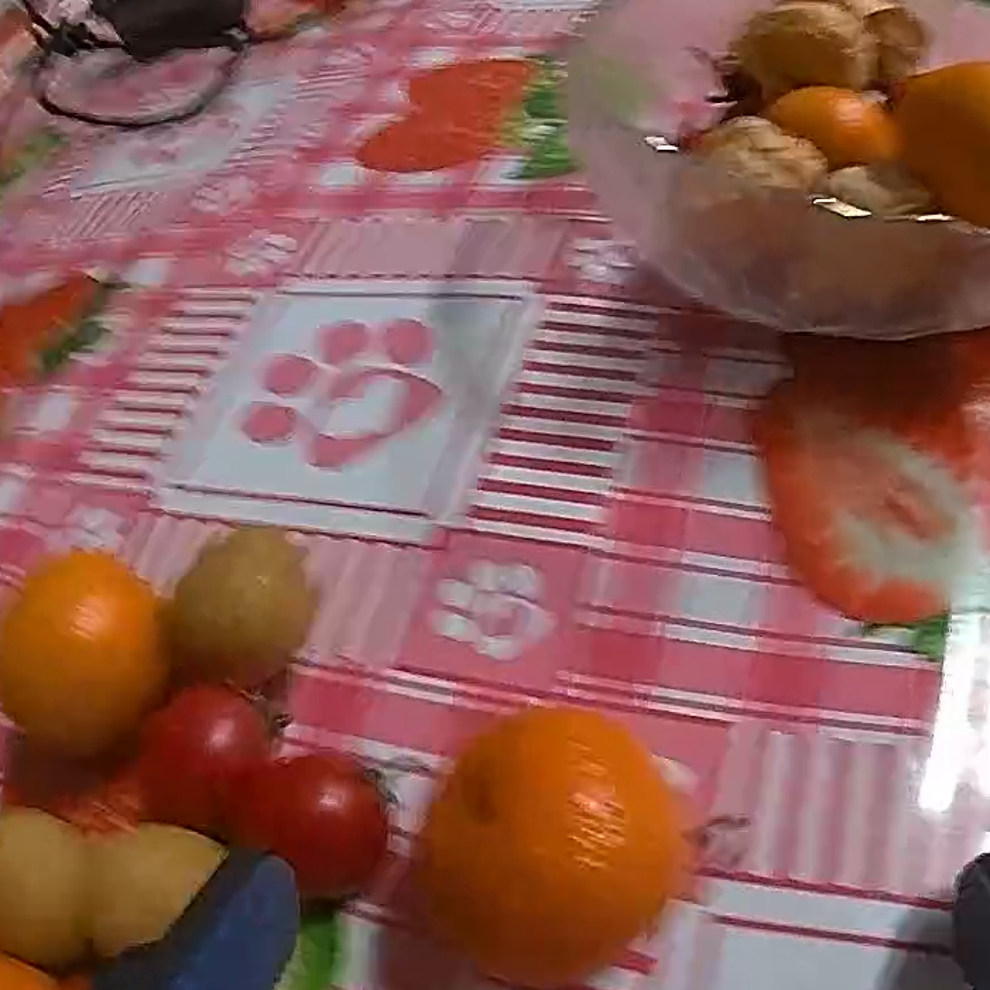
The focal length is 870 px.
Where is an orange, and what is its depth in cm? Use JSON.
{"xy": [554, 845], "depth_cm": 9.9}
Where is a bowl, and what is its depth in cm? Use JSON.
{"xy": [781, 259], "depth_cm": 14.4}
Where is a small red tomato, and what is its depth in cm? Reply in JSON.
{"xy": [318, 812], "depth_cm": 11.5}
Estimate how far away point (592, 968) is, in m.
0.105
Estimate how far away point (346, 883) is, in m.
0.118
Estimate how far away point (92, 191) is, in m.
0.246
